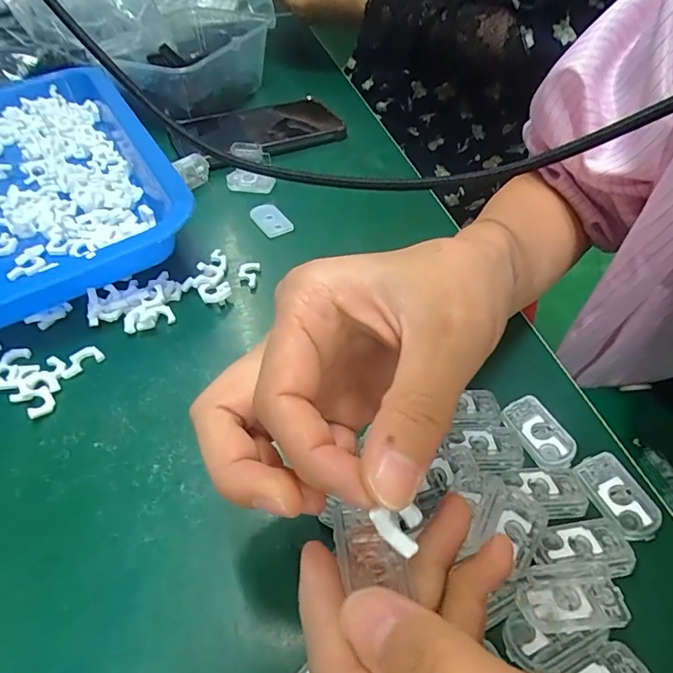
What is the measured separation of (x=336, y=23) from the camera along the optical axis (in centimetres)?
51.2

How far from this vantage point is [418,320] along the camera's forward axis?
142mm

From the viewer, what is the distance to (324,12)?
508 millimetres

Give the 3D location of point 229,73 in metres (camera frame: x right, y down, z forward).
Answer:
(-0.101, -0.247, 0.456)

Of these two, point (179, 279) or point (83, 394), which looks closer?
point (83, 394)

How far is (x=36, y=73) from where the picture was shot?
45.5cm

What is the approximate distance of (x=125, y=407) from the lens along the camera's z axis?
0.810ft

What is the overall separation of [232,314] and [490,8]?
0.421m

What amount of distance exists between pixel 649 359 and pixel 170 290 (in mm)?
318

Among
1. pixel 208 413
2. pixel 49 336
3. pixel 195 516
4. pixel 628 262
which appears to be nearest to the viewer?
pixel 208 413

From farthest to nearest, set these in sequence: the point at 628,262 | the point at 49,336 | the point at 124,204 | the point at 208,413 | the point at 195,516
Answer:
the point at 124,204 > the point at 49,336 > the point at 628,262 > the point at 195,516 > the point at 208,413

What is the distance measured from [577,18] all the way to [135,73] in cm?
39.7

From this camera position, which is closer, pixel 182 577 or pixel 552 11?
pixel 182 577

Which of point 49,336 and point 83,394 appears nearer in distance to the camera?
point 83,394

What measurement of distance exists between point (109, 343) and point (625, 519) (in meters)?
0.269

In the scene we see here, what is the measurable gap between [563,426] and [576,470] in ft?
0.069

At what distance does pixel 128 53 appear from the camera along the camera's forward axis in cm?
46.6

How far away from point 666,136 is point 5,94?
520 millimetres

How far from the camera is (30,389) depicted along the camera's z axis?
0.247 meters

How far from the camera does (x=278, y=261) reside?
336mm

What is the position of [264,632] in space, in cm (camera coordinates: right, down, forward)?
(-2.7, 10.9, 17.9)

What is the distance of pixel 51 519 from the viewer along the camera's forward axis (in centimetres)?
21.0

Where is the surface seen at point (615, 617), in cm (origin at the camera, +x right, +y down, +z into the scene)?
(9.9, 10.0, 17.2)
